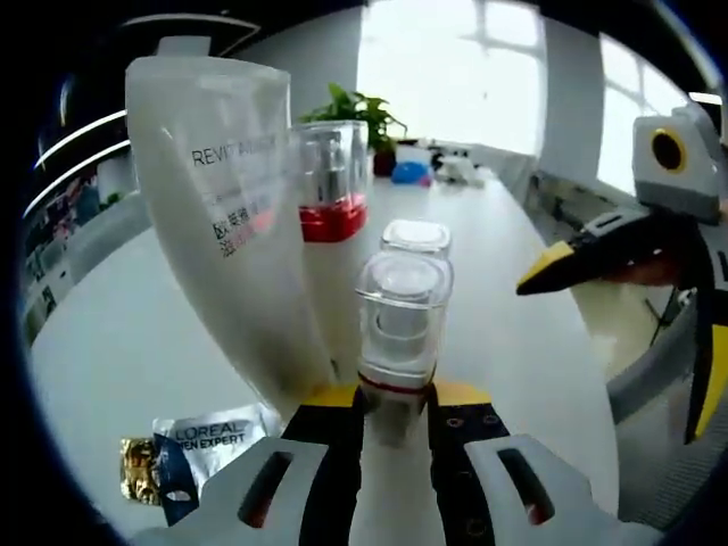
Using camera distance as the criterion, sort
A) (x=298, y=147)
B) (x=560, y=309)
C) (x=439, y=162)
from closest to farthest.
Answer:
(x=298, y=147), (x=560, y=309), (x=439, y=162)

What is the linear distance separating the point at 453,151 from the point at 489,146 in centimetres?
91.9

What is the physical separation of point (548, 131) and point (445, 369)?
2356 millimetres

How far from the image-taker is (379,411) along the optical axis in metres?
0.091

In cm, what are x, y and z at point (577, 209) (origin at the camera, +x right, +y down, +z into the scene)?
(164.6, -60.9, 155.9)

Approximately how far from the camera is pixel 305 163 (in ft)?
0.264

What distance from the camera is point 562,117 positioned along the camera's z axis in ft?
4.480

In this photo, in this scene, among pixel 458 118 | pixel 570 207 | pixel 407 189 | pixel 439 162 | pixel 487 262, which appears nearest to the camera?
pixel 487 262

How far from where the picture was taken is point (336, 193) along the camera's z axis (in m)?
0.095

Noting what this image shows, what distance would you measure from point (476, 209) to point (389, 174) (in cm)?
43.5

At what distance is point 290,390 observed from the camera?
0.080 m

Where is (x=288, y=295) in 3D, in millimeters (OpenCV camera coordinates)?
(-31, 5, 71)

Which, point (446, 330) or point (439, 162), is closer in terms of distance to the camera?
point (446, 330)

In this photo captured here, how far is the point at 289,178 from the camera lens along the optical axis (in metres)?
0.069

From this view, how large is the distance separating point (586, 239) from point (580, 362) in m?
0.133

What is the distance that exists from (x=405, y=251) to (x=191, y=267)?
0.066 metres

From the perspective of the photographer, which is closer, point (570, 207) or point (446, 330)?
point (446, 330)

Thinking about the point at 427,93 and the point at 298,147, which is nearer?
the point at 298,147

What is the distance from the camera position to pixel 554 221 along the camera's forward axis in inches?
63.65

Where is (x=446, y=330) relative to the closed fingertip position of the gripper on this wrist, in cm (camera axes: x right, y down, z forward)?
(5.7, -0.3, 9.3)

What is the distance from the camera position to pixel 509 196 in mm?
727

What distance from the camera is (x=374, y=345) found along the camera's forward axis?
75 millimetres

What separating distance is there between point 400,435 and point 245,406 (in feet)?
0.395

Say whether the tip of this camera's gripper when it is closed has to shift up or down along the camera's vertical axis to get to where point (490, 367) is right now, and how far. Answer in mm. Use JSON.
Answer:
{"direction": "down", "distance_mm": 23}

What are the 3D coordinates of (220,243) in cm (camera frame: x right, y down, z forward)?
(-3.7, -0.8, 4.4)

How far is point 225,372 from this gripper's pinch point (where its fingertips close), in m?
0.144

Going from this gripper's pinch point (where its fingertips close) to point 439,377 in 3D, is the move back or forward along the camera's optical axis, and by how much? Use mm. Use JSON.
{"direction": "forward", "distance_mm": 51}
